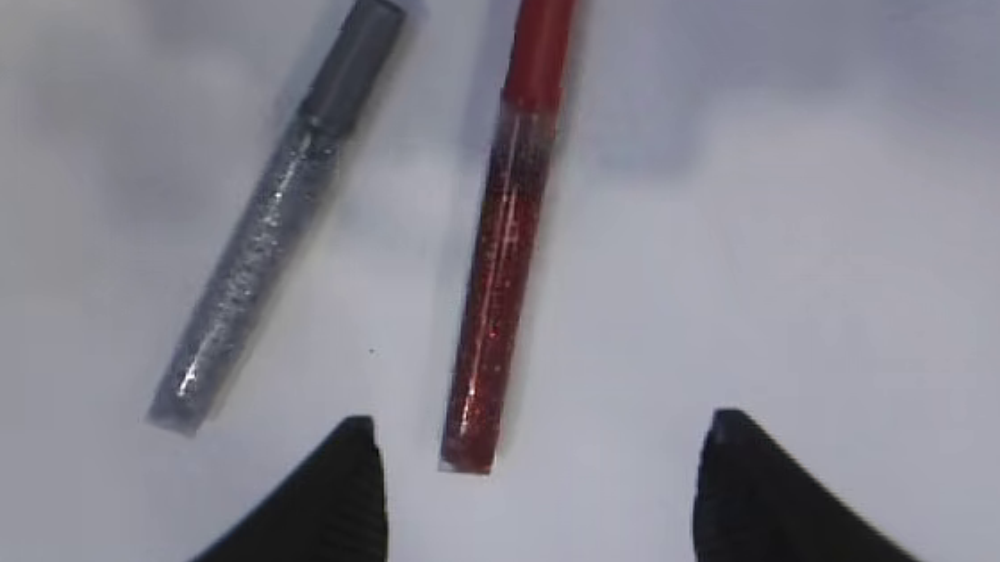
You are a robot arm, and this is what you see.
In the left-right direction, how far is the red glue tube seen at (508, 216) from the fingers?
=> Maybe 0.005 metres left.
Report the distance the red glue tube seen at (508, 216) lies ahead of the fingertips along the gripper's heading.
=> 0.092 metres.
